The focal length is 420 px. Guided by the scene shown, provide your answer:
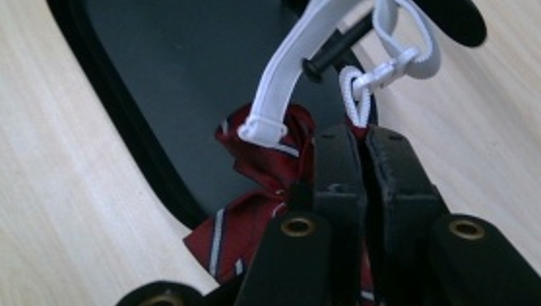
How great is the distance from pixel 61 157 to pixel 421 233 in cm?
29.8

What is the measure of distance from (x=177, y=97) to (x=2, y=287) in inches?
6.76

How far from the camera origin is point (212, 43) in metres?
0.31

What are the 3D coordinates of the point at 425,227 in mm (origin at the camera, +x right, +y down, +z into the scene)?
(28, 13, 74)

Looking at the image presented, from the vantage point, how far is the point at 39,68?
328 mm

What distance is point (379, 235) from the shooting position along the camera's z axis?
3.14 inches

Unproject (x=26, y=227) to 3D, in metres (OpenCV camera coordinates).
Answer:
(-0.167, 0.051, 0.312)

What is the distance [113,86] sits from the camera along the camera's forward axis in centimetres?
31.6

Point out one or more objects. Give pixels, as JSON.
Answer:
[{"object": "rack peg", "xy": [332, 53]}]

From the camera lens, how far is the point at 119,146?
31.1 centimetres

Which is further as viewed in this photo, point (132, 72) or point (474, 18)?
point (132, 72)

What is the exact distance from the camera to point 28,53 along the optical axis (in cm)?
33.1

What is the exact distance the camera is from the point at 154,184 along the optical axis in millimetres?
298

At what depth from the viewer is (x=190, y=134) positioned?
0.991ft

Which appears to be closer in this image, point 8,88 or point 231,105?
point 231,105

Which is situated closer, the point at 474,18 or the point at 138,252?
the point at 474,18

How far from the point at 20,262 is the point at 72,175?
6.6 centimetres

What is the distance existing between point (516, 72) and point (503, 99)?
0.02 meters
